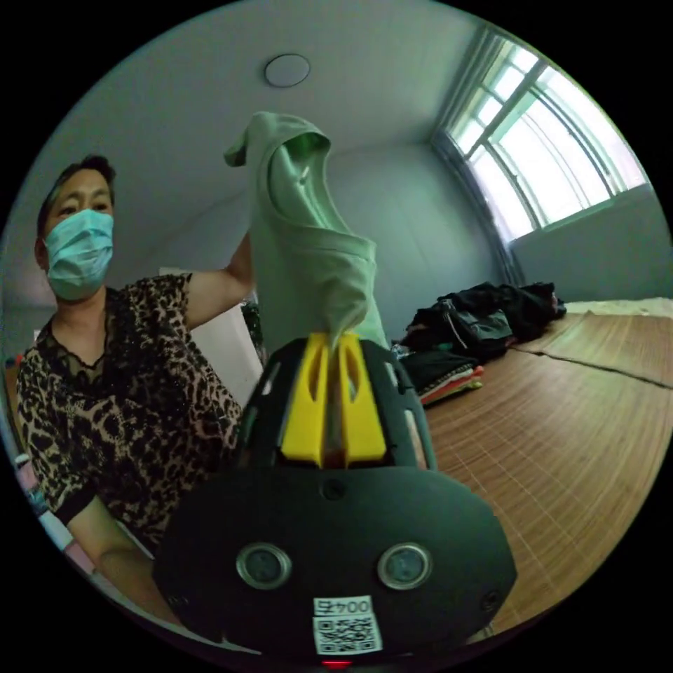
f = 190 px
Tell me how far into the scene point (467, 283) sits, measured from the camera. In cm, please.
=> 205.2 centimeters
Tell me how far into the scene point (504, 381) sits, measured from the camera. In cm, please.
=> 58.0 centimeters
Tell me how far into the scene point (353, 174) sits, measured from the camera. In cm, please.
=> 202.7 centimeters
Tell me how far into the scene point (275, 439) sits, measured from the camera. In cm, please.
=> 6.2 centimeters
Tell me how far into the scene point (371, 437) sits, measured from the camera. In cm, please.
=> 6.3 centimeters
